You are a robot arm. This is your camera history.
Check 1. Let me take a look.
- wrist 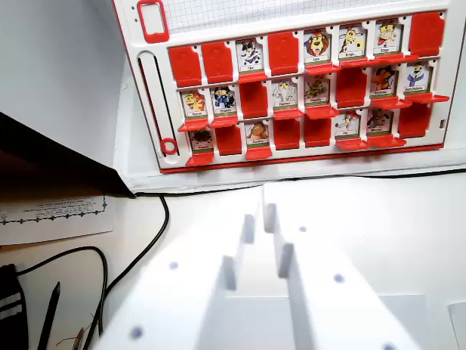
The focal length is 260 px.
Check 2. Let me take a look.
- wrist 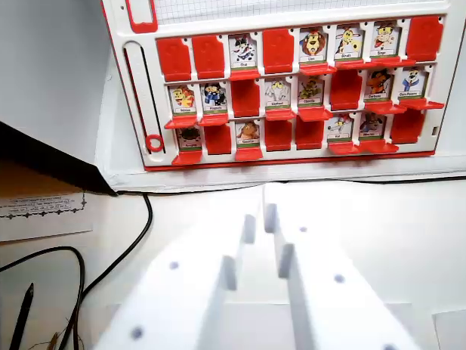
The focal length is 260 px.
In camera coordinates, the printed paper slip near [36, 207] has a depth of 0.306 metres.
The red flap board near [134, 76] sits 0.252 metres from the camera.
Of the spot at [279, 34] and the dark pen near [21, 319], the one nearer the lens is the spot at [279, 34].
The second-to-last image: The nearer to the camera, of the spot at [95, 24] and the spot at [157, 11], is the spot at [157, 11].
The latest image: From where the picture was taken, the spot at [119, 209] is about 0.307 metres away.
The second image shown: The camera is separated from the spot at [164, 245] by 0.289 metres.
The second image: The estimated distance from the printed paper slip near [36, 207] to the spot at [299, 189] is 0.304 metres.
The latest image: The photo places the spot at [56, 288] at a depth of 0.281 metres.
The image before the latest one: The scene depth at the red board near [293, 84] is 0.264 metres.
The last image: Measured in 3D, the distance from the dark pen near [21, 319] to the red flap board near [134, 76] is 0.274 metres.
